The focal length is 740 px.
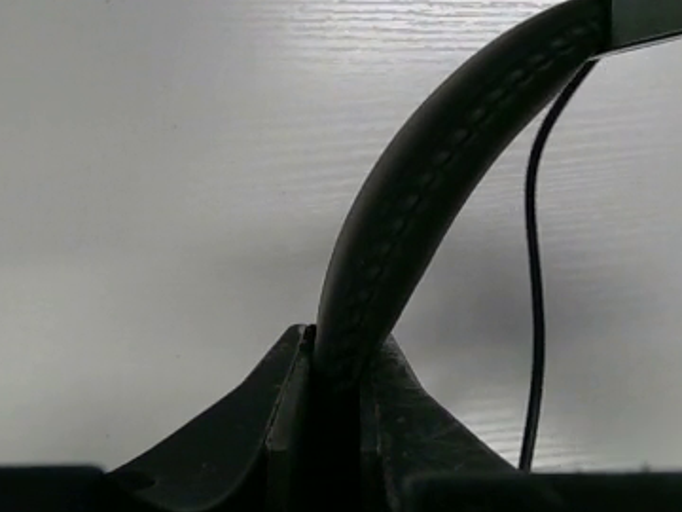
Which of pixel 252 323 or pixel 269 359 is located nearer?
pixel 269 359

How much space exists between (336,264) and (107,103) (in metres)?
0.171

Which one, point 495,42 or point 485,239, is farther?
point 485,239

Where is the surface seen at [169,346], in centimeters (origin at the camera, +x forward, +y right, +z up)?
(26.8, -6.1, -3.2)

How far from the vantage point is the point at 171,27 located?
0.260 metres

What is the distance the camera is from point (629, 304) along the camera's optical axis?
0.946 ft

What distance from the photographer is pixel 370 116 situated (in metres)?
0.270

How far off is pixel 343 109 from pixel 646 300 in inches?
5.55

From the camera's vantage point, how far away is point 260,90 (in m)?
0.265

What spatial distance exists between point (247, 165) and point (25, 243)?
0.081 m

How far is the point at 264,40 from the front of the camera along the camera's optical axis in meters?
0.264

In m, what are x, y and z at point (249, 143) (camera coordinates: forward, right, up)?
(0.266, -0.033, 0.040)

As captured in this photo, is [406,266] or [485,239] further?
[485,239]

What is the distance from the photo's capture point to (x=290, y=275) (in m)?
0.272

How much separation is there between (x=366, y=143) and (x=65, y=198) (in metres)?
0.107

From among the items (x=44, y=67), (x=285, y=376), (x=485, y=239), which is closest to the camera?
(x=285, y=376)

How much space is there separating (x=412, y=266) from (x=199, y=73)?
6.78 inches

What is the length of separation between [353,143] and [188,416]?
116 mm

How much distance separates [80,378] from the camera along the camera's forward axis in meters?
0.265

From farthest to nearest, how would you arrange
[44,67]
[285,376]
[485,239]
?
[485,239], [44,67], [285,376]

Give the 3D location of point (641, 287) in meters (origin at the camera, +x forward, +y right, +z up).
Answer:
(0.288, 0.119, -0.012)

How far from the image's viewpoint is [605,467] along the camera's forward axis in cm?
29.3

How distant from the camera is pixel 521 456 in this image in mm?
288
